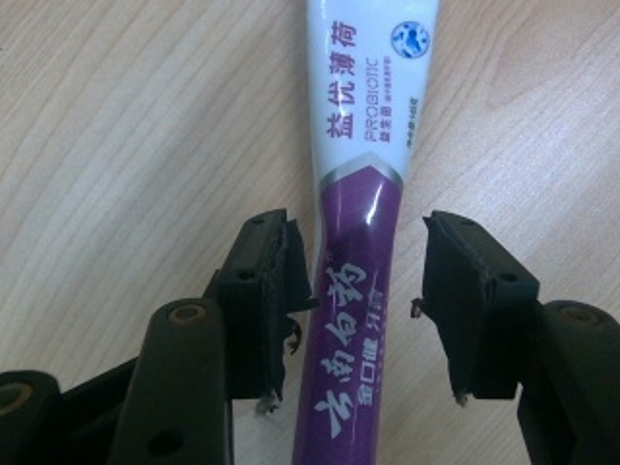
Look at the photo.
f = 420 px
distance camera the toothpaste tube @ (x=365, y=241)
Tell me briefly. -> Close to 12.7 centimetres.
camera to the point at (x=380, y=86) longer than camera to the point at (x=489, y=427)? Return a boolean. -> False
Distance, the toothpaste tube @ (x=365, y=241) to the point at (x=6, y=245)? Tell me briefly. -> approx 13.3 centimetres
